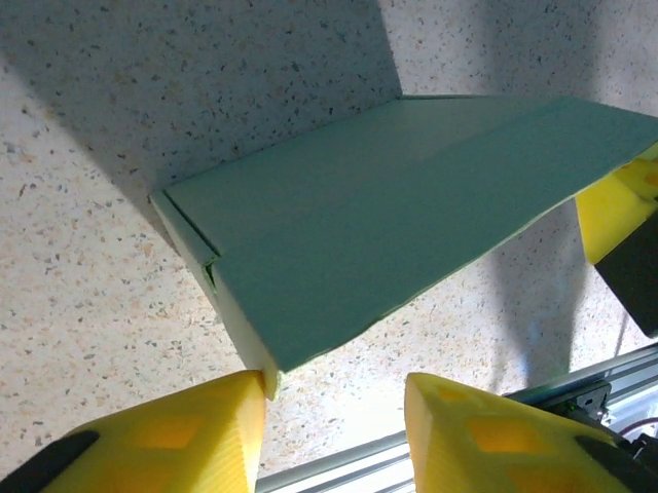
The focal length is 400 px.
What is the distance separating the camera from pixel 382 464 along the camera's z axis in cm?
32.0

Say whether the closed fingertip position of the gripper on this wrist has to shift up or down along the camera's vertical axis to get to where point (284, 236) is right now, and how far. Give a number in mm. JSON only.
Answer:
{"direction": "up", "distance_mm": 37}

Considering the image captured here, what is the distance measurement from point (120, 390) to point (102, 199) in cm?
9.9

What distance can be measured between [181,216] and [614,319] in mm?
492

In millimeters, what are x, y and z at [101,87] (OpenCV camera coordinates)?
(-95, -66, 166)

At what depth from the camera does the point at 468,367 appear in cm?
33.9

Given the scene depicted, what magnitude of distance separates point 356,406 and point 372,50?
23.4cm

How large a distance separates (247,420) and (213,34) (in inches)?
6.69

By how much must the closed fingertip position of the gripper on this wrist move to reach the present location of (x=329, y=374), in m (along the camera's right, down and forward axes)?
(-0.001, 0.052, 0.175)

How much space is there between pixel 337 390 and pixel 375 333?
4.7 cm

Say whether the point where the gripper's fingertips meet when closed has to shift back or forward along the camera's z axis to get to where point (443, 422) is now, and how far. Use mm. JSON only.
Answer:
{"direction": "back", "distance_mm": 27}

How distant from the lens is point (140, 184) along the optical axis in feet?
0.600

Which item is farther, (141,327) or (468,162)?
(141,327)

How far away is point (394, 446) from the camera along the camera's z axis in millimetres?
321

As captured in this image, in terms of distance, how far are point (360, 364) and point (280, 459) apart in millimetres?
83

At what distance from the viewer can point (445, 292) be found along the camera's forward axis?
30.1 cm

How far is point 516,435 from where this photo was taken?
68 mm

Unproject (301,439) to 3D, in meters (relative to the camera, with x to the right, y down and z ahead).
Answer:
(-0.019, 0.132, 0.271)

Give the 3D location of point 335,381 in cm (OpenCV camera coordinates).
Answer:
(0.5, 9.2, 27.2)

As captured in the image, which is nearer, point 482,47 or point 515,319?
point 482,47

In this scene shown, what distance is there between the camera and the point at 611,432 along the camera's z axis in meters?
0.396

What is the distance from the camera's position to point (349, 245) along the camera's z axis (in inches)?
4.02

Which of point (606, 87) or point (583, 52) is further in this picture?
point (606, 87)

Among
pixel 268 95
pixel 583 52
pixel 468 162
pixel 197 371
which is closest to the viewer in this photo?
pixel 468 162

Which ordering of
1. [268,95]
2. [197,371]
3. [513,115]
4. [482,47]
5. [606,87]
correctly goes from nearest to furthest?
[513,115] < [268,95] < [197,371] < [482,47] < [606,87]

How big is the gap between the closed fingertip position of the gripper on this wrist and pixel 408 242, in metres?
0.040

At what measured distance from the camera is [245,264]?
0.337 ft
